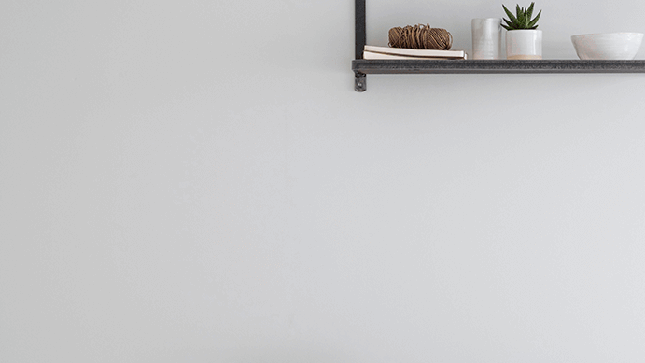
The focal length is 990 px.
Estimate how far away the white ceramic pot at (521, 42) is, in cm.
227.3
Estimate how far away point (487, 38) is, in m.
2.295
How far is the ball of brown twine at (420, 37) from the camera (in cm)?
225.4
